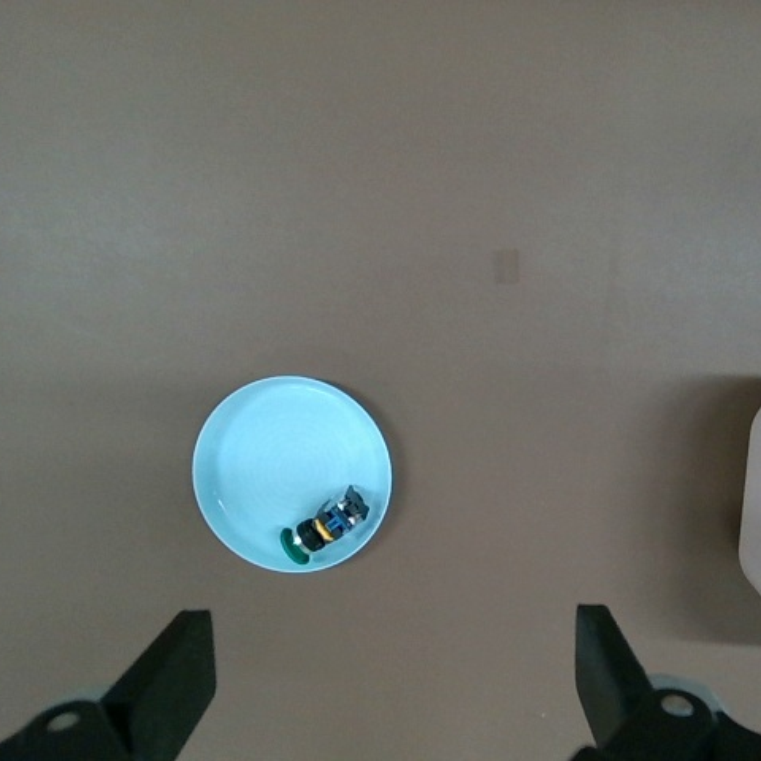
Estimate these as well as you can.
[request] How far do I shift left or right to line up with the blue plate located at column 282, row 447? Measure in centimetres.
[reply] left 13.5 cm
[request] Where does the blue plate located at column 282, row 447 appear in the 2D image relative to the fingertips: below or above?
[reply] above
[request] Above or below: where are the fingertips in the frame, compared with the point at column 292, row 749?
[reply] above
